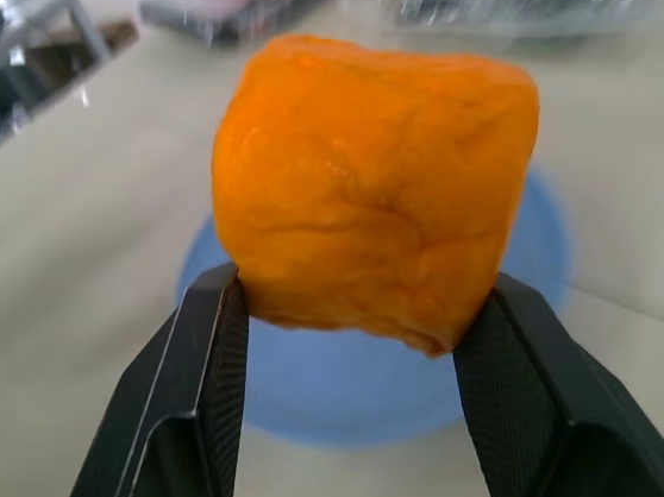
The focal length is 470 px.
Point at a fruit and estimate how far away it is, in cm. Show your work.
Pixel: (373, 190)
Opposite edges: (212, 157), (514, 219)
Apparent size = √((514 − 212)² + (219 − 157)²) = 308 px
True size ≈ 4.9 cm
Depth = focal length × true size / apparent size = 470 × 4.9 / 308 = 7.5 cm
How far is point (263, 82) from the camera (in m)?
0.076
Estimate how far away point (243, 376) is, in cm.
8.0
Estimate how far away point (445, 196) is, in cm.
6.9
